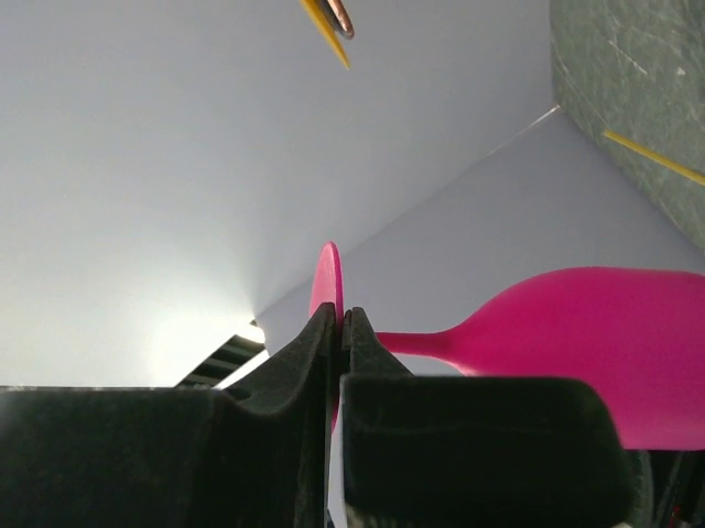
Estimate how far from the lens point x=245, y=389 is. -> approximately 77 millimetres
Estimate the distance from the camera to point x=353, y=183. -> approximately 875 millimetres
depth of point x=86, y=333 -> approximately 897 millimetres
Point x=219, y=307 farther than point x=358, y=359 by? -> approximately 939 millimetres
